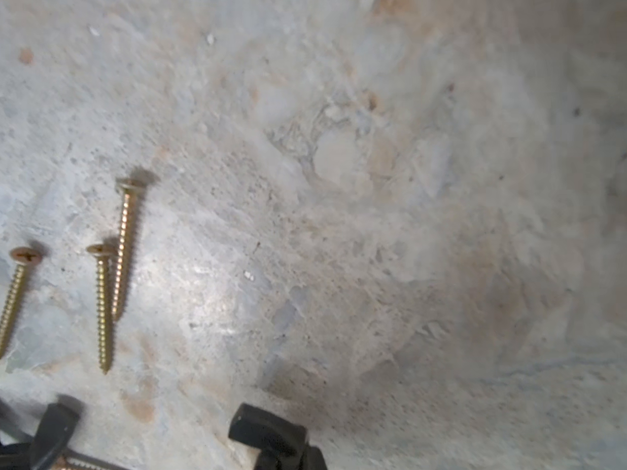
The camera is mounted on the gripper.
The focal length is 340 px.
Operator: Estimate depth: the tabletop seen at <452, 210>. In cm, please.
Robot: 8.9 centimetres
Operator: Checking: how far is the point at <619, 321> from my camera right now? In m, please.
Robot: 0.093 metres
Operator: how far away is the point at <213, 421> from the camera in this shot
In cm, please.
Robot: 10.2 centimetres
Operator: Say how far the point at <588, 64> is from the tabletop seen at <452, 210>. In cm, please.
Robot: 3.9 centimetres
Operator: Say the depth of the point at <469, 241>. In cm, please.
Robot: 9.1 centimetres
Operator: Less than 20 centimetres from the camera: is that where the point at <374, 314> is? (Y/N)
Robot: Y
